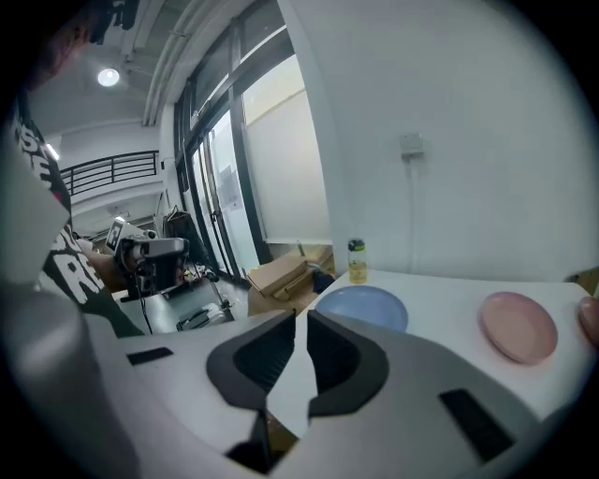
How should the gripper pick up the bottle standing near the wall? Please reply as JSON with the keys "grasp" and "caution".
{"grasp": "Close the jaws around the sides of the bottle's body", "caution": "Keep it upright and grip gently so it doesn't tip or spill"}
Please report the distance between the lens and the blue plate near (364, 308). No need to be exact. Reply in plain English.
Close to 395 mm.
The spot at pixel (265, 229) or the spot at pixel (405, 181): which one is farther away from the camera? Reply in plain English.
The farther one is the spot at pixel (265, 229).
Where along the depth axis is the spot at pixel (387, 286), counting from the camera? No need to be exact. Reply in plain English.
I'd say 463 mm.
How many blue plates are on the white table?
There is one blue plate on the table.
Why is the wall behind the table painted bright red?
It isn't red; the wall is whitish.
